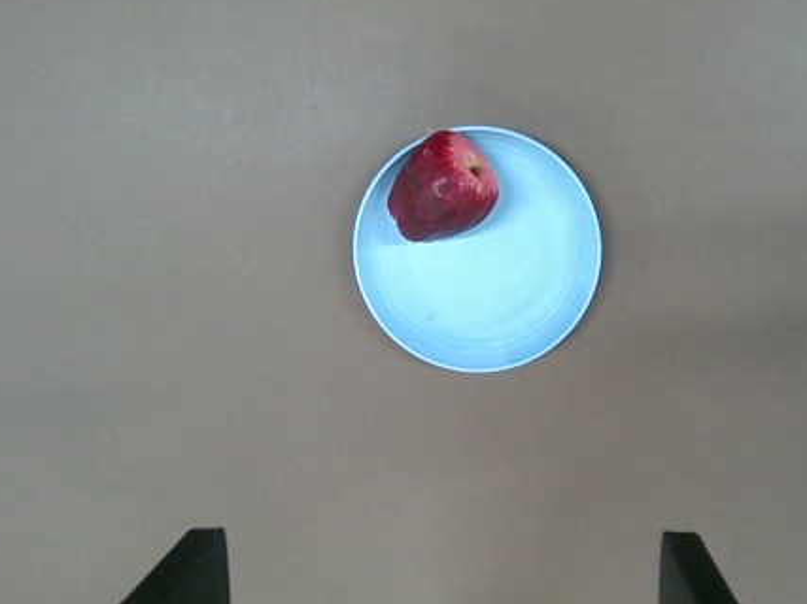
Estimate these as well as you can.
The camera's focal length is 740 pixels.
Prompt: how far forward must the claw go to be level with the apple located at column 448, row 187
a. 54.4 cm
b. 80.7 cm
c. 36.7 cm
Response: c

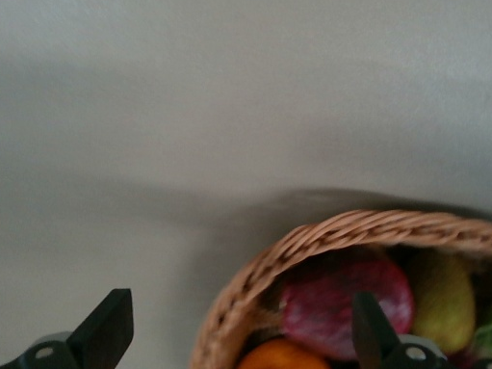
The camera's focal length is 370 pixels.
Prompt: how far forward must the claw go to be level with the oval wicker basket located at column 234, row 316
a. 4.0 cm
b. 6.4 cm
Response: b

